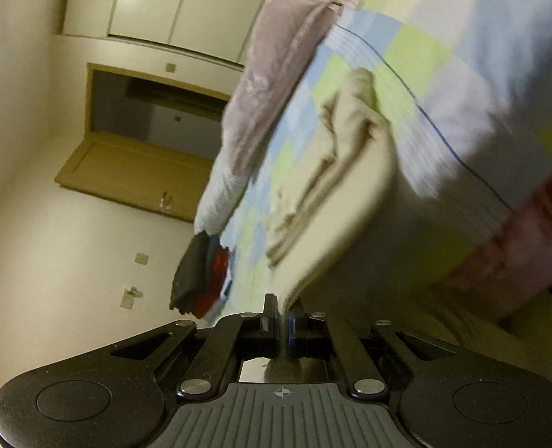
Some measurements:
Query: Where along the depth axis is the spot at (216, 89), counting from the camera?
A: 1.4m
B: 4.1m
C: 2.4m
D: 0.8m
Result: C
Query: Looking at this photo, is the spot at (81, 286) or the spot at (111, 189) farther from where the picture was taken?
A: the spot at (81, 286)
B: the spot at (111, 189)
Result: B
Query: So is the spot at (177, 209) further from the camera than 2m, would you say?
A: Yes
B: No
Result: A
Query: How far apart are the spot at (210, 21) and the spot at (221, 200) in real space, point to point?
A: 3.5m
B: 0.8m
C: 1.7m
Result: C
